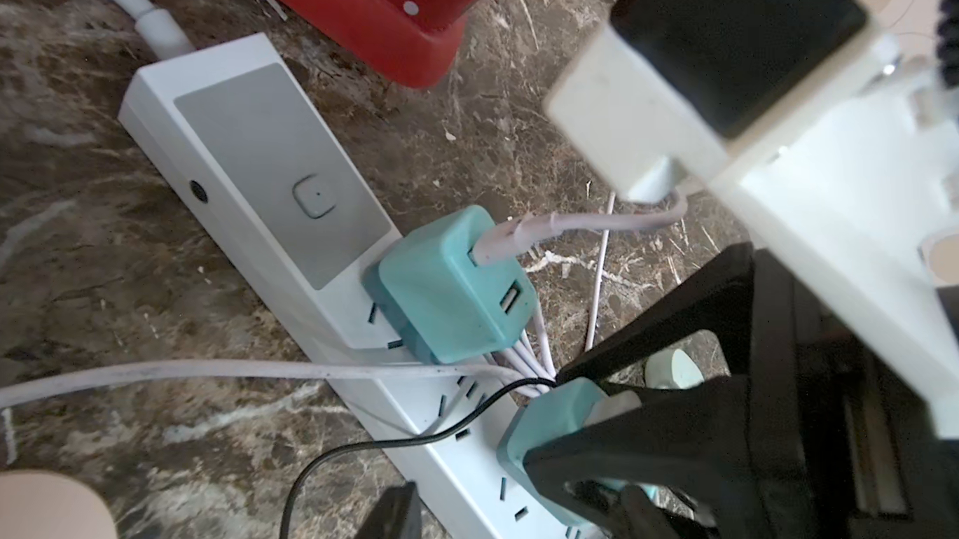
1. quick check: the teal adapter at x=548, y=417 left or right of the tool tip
right
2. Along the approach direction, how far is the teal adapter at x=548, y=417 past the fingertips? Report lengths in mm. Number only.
52
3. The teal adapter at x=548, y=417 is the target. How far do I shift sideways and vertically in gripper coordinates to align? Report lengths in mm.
12 right, 31 down
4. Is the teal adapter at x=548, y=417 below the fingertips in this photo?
no
